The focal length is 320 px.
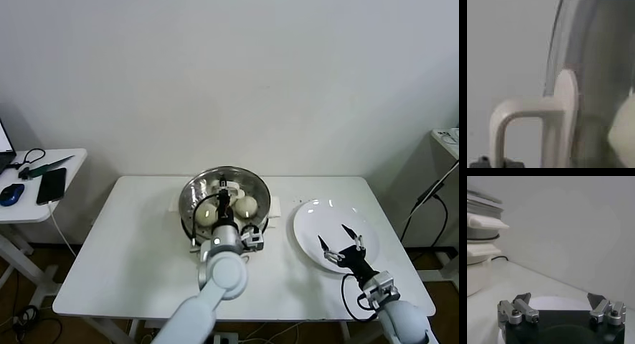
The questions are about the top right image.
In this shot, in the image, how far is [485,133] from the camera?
529 mm

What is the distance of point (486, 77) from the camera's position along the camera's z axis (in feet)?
1.69

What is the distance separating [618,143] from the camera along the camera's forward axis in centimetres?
28.3

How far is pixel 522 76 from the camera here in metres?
0.53

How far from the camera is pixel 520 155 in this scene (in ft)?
1.80

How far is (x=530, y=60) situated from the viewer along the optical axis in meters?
0.53

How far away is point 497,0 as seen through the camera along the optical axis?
19.79 inches

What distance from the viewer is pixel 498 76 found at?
0.52 m

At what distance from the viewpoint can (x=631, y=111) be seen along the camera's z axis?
28.0 cm
